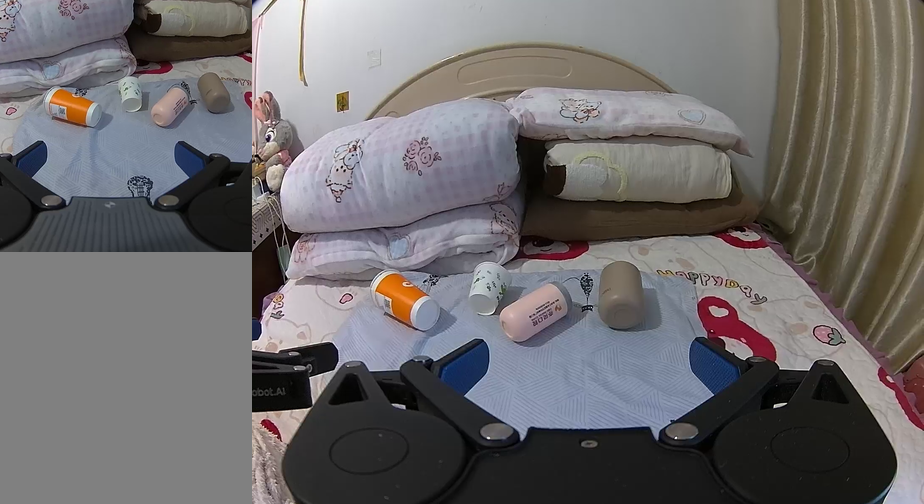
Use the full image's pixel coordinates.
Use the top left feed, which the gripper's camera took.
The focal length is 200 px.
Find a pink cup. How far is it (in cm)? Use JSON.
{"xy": [170, 106], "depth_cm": 45.2}
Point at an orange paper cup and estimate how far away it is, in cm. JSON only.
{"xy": [72, 107], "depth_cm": 47.2}
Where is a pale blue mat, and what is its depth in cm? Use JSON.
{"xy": [132, 144], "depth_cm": 43.7}
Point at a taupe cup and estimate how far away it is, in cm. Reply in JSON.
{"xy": [213, 92], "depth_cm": 46.9}
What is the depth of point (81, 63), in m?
0.604
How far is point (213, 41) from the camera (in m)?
0.731
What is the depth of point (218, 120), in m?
0.469
